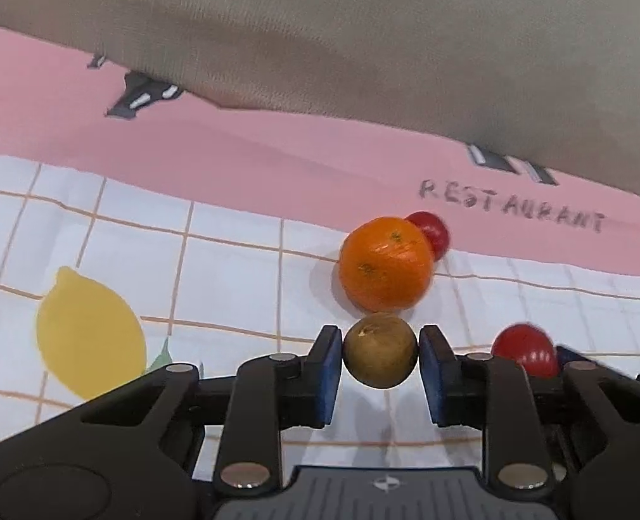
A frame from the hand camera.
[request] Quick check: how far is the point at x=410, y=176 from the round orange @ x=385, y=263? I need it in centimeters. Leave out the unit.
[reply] 10.9
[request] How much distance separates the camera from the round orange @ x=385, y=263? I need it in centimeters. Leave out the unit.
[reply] 21.4
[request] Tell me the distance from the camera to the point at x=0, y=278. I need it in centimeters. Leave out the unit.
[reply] 17.8
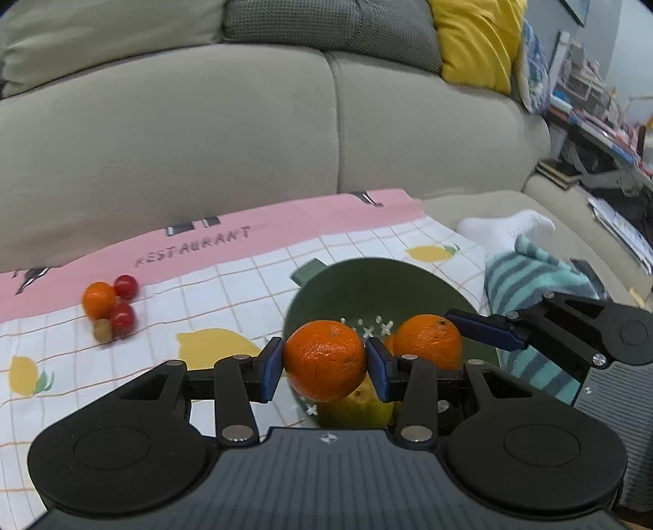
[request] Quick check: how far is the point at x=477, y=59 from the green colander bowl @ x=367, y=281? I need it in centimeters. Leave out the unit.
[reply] 66.6
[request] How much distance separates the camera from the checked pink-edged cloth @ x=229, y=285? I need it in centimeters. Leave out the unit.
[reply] 34.0
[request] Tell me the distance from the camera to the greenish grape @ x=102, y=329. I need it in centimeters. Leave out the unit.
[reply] 24.4
